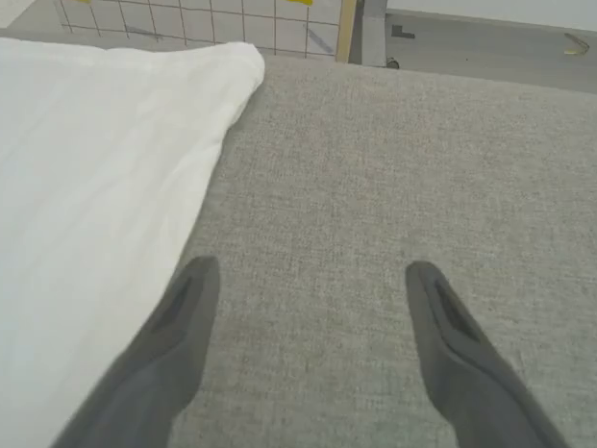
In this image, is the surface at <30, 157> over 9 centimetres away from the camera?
yes
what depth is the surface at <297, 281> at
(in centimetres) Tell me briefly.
From where the picture was taken, the surface at <297, 281> is about 14.9 centimetres away.
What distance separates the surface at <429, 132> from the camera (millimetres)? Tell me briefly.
The estimated depth of the surface at <429, 132> from the camera is 207 millimetres.
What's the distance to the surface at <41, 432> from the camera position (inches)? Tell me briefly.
In this image, the depth of the surface at <41, 432> is roughly 4.5 inches.
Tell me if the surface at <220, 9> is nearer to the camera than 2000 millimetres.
yes
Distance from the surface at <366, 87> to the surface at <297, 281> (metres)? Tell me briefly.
The real-world distance between the surface at <297, 281> and the surface at <366, 87> is approximately 0.123 metres.
